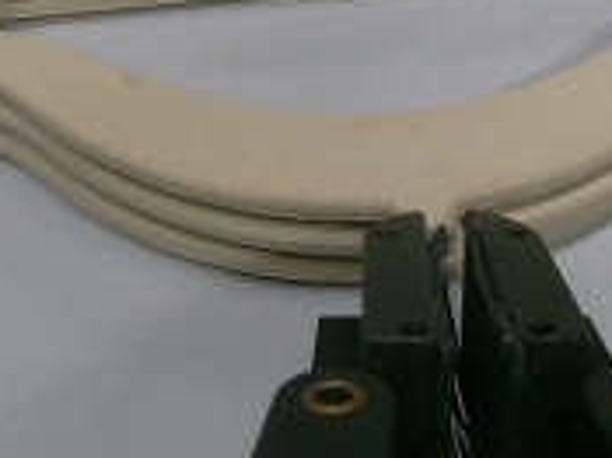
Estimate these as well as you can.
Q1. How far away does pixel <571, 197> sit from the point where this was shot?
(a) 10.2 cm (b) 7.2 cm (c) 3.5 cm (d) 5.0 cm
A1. a

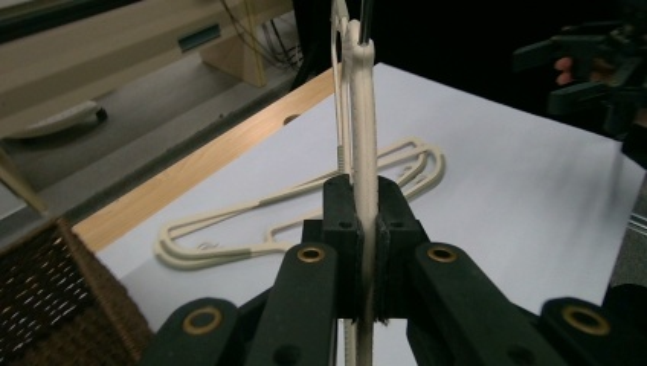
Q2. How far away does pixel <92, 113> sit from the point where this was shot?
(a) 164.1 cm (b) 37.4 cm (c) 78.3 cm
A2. a

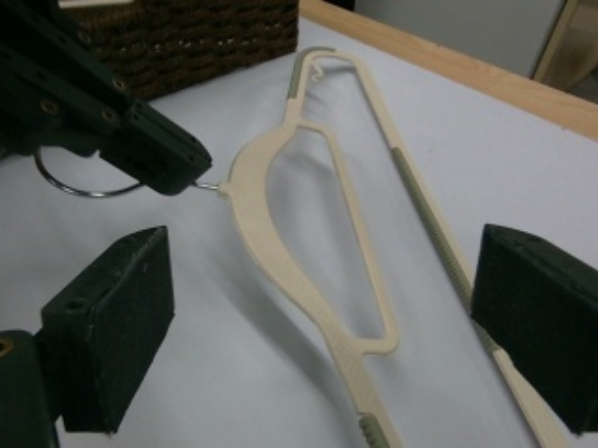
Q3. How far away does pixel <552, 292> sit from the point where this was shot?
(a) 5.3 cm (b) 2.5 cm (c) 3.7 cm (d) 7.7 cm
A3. d

